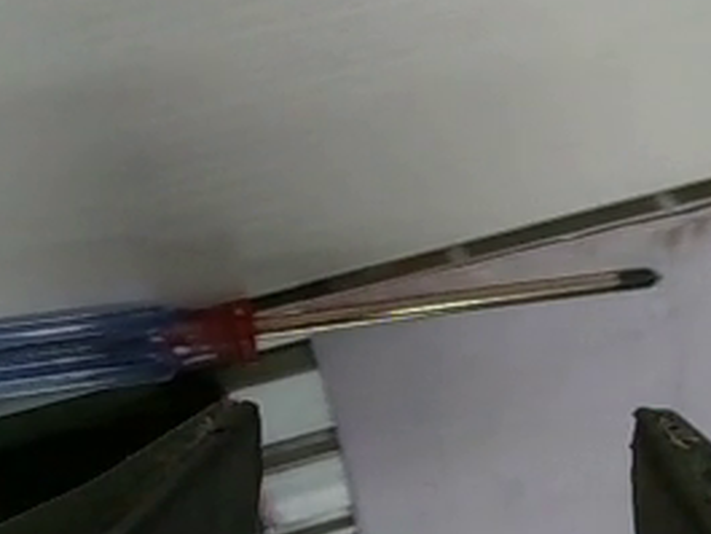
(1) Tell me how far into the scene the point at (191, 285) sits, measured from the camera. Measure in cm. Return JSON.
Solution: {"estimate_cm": 24.0}
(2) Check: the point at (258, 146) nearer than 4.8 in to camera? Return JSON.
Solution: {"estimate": false}
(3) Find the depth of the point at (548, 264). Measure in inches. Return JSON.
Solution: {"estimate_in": 9.9}
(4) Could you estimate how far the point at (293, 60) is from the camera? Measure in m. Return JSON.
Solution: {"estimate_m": 0.216}
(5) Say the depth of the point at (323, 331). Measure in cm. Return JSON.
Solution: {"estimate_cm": 24.9}
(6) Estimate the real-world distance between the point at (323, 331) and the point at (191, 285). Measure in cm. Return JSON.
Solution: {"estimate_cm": 3.2}
